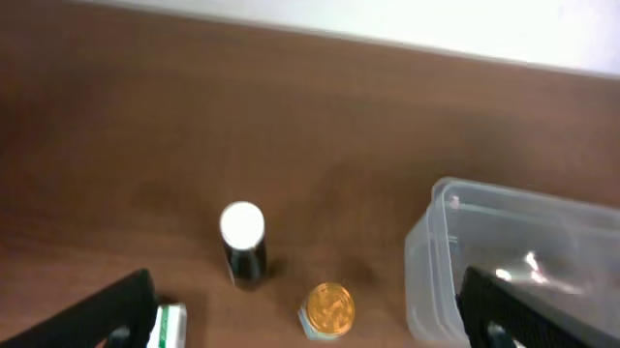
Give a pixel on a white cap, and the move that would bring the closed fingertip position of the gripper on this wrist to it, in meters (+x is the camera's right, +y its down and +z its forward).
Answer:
[242,245], offset (-0.046, 0.015, 0.121)

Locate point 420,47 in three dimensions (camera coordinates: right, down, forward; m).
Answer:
(0.197, -0.228, 0.561)

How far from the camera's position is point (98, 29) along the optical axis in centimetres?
47.0

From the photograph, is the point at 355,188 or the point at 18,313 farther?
the point at 355,188

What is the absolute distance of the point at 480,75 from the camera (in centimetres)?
54.0

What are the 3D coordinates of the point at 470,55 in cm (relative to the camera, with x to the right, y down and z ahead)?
(29.1, -21.8, 56.9)

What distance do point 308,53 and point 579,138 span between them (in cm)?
44.7

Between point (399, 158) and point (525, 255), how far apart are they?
0.600ft

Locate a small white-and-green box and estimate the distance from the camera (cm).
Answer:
(167, 327), 24.8 cm

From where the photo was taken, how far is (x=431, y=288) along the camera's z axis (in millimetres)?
274

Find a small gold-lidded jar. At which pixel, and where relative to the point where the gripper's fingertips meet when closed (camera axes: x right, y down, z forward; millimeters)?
[329,309], offset (16, 74, 154)

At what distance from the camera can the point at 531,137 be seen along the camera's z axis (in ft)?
1.548

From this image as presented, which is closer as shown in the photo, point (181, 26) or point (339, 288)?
point (339, 288)

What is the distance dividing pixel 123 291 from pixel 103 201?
299mm

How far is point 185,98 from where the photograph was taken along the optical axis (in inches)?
16.50

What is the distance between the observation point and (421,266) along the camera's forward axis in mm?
302

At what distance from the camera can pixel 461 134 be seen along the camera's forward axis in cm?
45.3

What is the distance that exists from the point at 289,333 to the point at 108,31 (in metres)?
0.497

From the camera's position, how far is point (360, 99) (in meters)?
0.465

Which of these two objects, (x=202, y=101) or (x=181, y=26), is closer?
(x=202, y=101)
